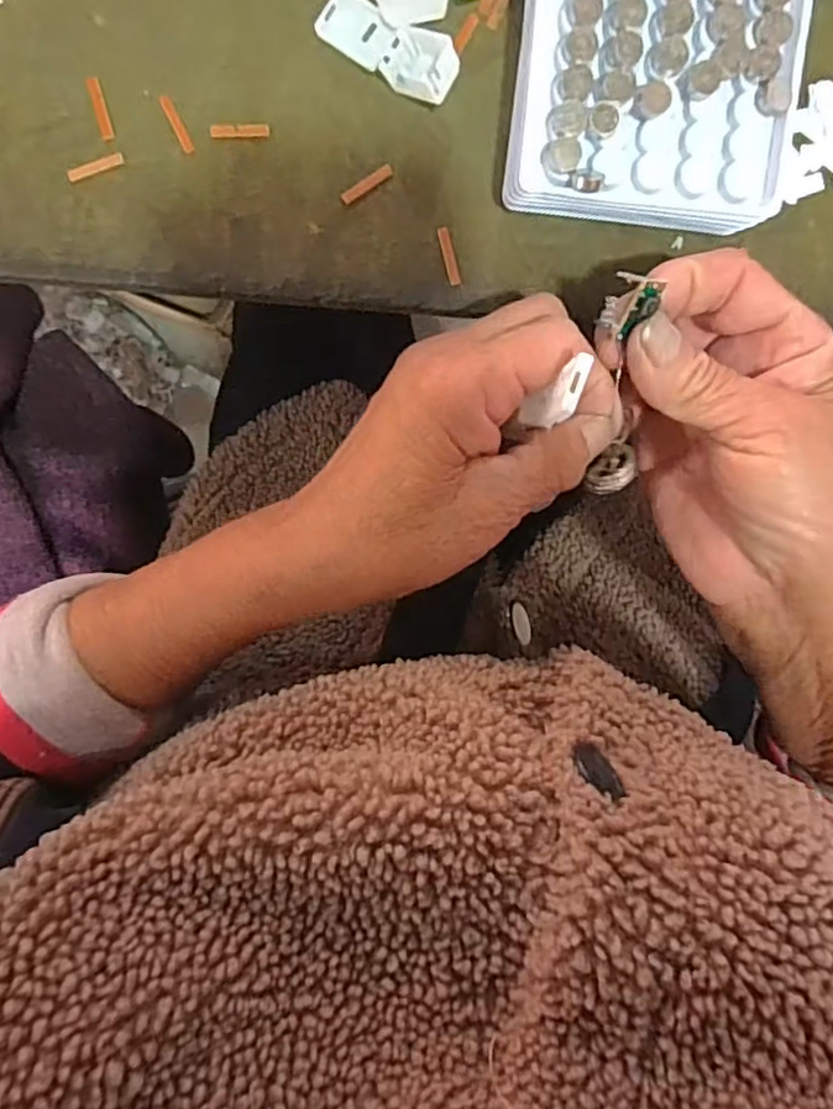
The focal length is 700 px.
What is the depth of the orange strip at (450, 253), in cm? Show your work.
Edges: (441, 227), (456, 287)
Actual span: about 2.5 cm
Span in pixels = sqrt((456 - 441)^2 + (287 - 227)^2) = 62 px
Distance from the camera = focal length * actual span / span in pixels = 700 * 2.5 / 62 = 28.2 cm
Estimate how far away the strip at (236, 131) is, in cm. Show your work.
Edges: (209, 132), (270, 132)
Actual span: about 2.4 cm
Span in pixels = 270 - 209 = 61 px
Distance from the camera = focal length * actual span / span in pixels = 700 * 2.4 / 61 = 27.5 cm
